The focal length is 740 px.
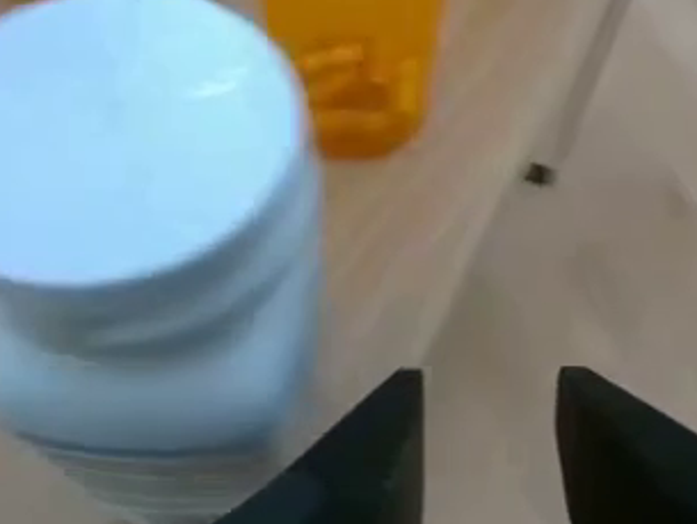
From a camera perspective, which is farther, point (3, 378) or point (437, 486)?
point (437, 486)

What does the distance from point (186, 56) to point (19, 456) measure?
3.80 inches

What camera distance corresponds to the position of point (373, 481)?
69 mm

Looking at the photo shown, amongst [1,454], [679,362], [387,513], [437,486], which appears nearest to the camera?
[387,513]

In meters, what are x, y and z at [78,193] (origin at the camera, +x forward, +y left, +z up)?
(0.069, 0.024, 0.006)

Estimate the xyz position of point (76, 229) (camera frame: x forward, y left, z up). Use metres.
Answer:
(0.067, 0.024, 0.003)

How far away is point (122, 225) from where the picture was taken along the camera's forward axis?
2.66 inches

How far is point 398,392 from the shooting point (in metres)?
0.09

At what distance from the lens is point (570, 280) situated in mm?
327

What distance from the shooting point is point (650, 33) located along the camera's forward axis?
412 millimetres

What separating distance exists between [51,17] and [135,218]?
0.03m

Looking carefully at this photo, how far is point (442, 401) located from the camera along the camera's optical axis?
0.30 meters

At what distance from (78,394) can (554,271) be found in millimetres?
277

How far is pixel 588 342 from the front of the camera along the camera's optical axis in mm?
311

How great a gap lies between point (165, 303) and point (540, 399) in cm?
25.3

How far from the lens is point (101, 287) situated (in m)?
0.07

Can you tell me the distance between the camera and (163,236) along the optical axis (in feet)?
0.22

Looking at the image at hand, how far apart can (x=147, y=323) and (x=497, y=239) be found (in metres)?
0.28

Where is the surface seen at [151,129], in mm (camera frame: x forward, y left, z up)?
(73, 19, 13)

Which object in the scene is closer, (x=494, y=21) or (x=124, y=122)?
(x=124, y=122)

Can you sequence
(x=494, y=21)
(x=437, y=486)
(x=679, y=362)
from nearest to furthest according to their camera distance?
(x=494, y=21) → (x=437, y=486) → (x=679, y=362)

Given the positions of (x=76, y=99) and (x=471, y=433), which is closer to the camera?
(x=76, y=99)

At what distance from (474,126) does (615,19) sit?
0.930 ft
